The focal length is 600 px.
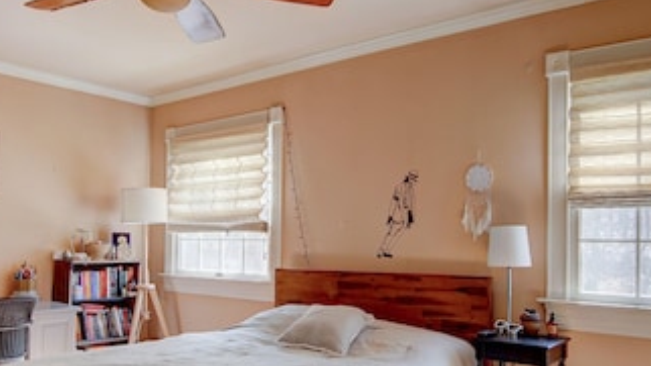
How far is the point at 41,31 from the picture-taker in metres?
3.86

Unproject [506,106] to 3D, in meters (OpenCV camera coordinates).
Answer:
(1.03, -0.43, 3.57)

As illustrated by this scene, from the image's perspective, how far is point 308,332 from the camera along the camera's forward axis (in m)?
3.31

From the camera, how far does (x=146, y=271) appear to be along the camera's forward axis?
5.47 metres

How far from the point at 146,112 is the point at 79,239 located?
1380 mm

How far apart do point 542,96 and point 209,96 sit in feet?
9.18

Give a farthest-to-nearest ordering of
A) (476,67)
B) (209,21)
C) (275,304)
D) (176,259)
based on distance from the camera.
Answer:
1. (176,259)
2. (275,304)
3. (476,67)
4. (209,21)

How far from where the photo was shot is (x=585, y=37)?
337 cm

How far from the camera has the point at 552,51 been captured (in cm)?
344

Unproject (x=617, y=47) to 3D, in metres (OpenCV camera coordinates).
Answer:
(1.48, -0.68, 3.23)

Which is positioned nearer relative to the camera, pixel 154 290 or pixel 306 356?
pixel 306 356

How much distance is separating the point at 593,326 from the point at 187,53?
3.15 metres

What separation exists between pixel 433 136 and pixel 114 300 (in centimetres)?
296

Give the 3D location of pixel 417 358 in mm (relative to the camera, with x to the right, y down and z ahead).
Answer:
(457, 890, 3006)

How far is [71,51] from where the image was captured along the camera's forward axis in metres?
4.27

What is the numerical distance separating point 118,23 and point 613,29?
2.81 meters

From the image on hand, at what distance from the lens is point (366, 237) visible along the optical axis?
4075mm

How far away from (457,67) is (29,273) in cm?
345

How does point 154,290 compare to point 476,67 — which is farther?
point 154,290

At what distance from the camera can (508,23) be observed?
361 centimetres

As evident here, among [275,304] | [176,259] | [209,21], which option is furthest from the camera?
[176,259]

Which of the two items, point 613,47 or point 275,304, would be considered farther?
point 275,304

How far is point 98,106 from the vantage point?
5.23 metres
